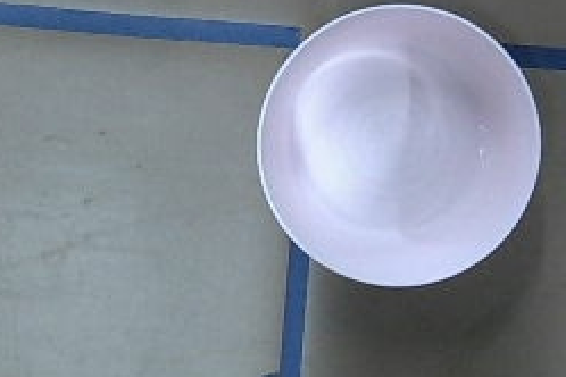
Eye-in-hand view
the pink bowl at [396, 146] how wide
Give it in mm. I'd estimate 120 mm.
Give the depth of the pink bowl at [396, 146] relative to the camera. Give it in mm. Roughly 484 mm.
